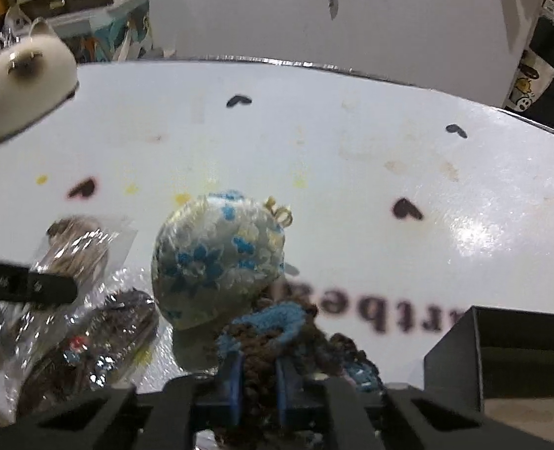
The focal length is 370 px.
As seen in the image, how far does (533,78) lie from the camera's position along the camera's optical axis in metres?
0.94

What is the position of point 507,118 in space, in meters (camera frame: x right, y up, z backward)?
(0.333, 0.164, -0.441)

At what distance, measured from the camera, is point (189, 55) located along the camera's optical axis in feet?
3.63

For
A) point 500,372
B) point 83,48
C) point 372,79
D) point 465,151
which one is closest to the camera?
point 500,372

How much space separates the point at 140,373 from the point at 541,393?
0.28 m

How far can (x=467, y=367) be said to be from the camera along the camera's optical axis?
0.16 m

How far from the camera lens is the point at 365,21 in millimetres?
932

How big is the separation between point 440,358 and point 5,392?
28.9 cm

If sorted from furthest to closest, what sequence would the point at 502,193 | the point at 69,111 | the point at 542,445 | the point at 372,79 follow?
the point at 372,79
the point at 69,111
the point at 502,193
the point at 542,445

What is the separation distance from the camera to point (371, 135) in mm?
378

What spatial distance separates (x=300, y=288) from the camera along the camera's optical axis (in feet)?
0.83

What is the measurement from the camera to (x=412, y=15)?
2.894ft

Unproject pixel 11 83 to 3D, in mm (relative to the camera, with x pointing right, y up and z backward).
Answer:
(-326, 192, -347)

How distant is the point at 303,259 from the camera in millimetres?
269

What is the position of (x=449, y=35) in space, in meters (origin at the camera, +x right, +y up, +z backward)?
(0.507, 0.575, -0.896)

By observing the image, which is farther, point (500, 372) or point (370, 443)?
point (500, 372)

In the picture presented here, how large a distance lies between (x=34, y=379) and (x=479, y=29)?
122.1 centimetres

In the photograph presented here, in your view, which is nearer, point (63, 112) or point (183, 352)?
point (183, 352)

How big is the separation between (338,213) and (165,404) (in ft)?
0.81

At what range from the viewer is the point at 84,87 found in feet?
1.50

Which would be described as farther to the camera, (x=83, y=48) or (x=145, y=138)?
(x=83, y=48)

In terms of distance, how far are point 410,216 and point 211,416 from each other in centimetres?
26.5

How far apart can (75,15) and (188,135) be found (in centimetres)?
75.9
